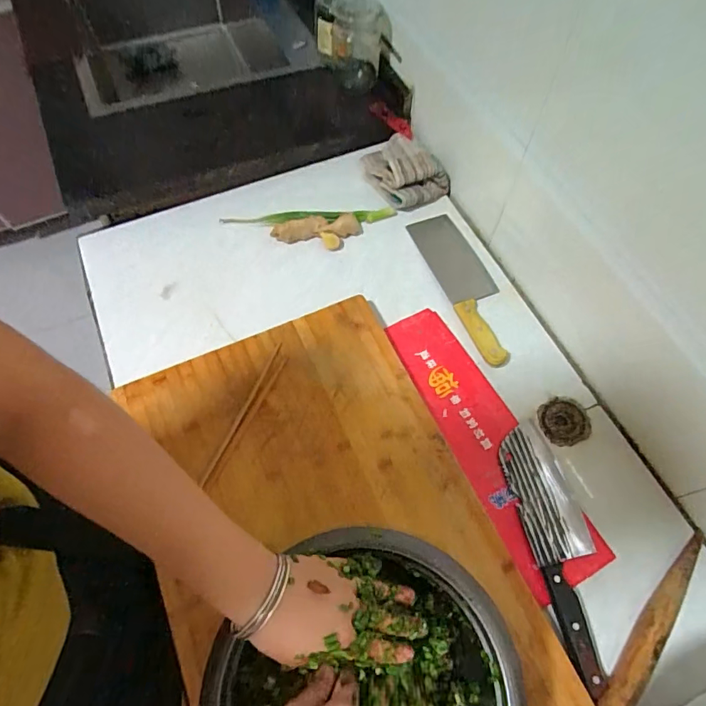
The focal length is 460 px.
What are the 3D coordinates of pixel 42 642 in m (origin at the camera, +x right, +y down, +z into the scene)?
(-0.245, 0.229, 0.351)

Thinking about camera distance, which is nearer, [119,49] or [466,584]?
[466,584]

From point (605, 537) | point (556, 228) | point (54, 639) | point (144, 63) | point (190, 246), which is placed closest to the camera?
point (54, 639)

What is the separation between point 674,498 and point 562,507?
13.9 centimetres

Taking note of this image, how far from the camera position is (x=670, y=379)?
1.761ft

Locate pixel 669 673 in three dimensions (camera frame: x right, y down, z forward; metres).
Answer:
(0.336, 0.341, 0.458)

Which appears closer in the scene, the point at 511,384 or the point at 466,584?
the point at 466,584

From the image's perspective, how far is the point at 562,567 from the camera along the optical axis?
1.680 ft

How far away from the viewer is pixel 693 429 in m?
0.51

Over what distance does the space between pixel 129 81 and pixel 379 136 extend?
2.817ft

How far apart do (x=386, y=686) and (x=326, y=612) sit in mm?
100

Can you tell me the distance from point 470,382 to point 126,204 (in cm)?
64.4

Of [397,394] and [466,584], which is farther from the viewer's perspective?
[397,394]

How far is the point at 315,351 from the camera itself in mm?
639

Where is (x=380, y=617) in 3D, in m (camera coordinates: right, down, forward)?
(0.023, 0.214, 0.355)

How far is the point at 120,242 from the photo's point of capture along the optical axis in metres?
0.78

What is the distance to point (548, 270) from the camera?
681 millimetres

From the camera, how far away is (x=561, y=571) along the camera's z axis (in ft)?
1.65

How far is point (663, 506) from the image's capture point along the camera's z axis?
1.757ft

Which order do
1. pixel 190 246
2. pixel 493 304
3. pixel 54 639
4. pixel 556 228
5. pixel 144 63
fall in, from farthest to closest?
pixel 144 63 > pixel 190 246 > pixel 493 304 > pixel 556 228 > pixel 54 639

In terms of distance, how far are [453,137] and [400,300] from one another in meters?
0.35

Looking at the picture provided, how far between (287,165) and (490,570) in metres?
0.74

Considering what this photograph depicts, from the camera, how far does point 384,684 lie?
35.7 cm
